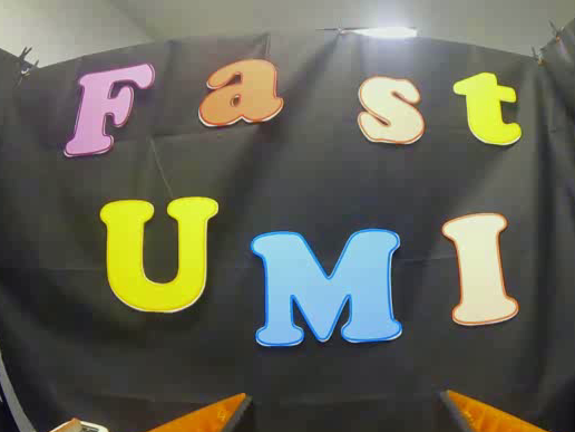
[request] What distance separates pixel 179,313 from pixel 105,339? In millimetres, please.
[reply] 217 millimetres.
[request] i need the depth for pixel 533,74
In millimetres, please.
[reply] 849 millimetres.
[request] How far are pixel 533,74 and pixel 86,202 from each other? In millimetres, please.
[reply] 1307 millimetres.
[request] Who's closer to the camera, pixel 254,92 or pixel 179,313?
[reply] Pixel 179,313.
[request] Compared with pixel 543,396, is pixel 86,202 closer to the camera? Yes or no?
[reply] No.
